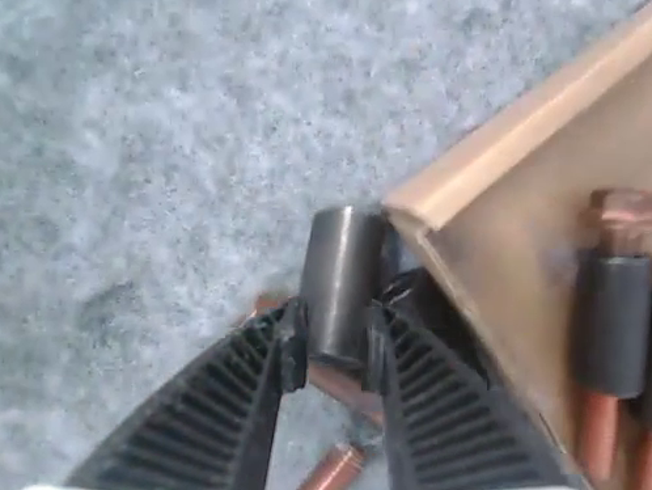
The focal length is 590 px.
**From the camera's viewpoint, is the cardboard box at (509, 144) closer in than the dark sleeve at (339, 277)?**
yes

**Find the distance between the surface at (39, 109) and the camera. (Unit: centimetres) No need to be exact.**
14

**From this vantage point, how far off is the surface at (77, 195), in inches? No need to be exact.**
5

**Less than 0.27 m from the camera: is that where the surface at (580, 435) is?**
yes

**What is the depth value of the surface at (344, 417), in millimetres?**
146

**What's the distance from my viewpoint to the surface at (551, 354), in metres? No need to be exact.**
0.15

